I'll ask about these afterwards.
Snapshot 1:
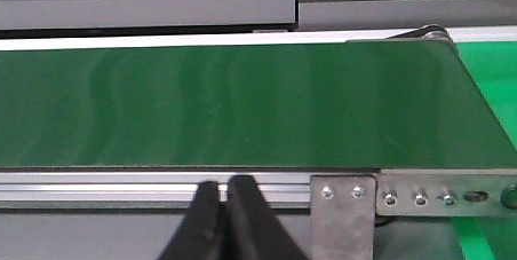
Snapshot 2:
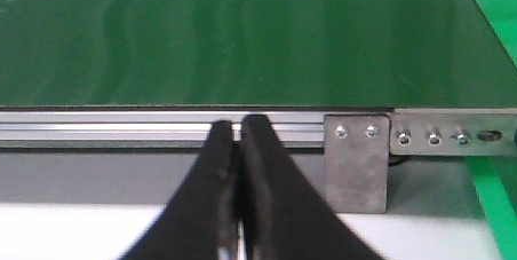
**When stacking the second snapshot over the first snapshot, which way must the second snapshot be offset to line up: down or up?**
down

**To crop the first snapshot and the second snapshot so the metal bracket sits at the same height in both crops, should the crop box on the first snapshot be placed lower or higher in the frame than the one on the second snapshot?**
lower

